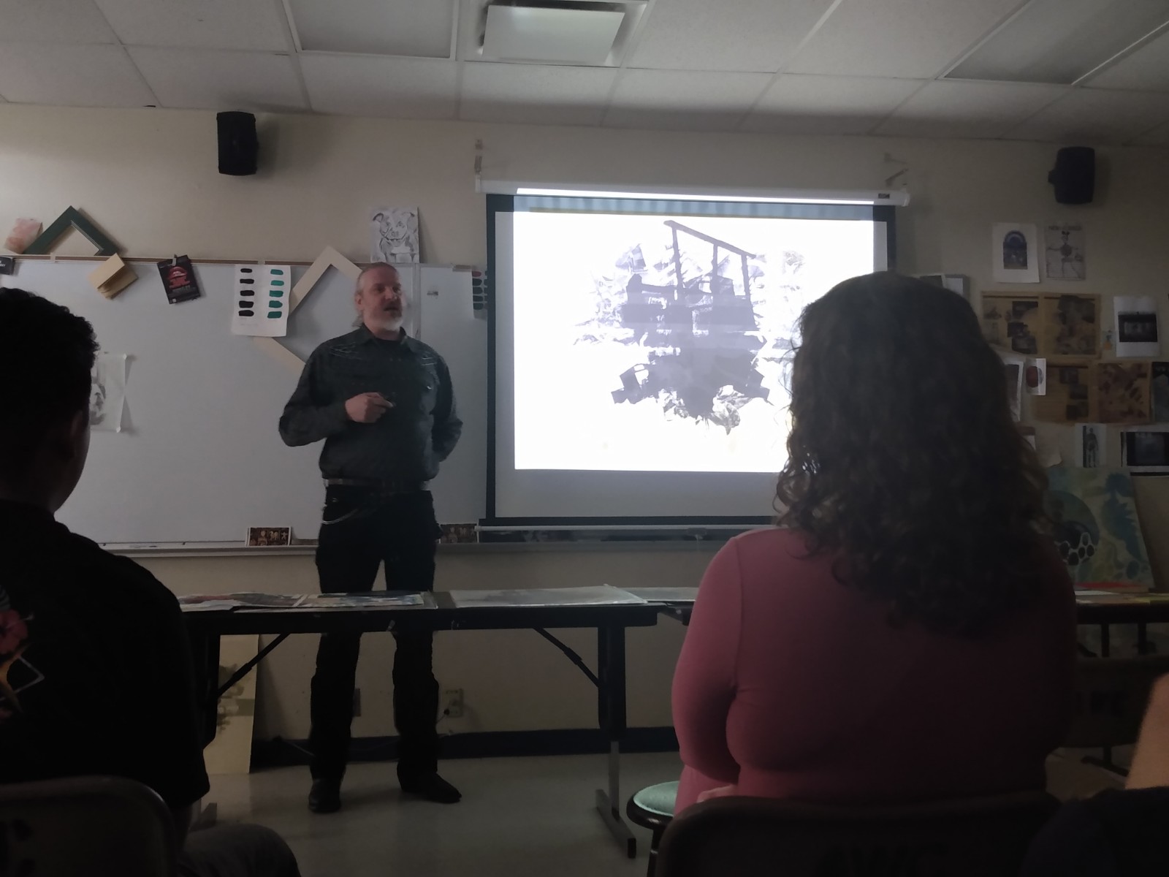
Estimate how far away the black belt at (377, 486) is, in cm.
284.6
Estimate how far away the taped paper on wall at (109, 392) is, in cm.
324.8
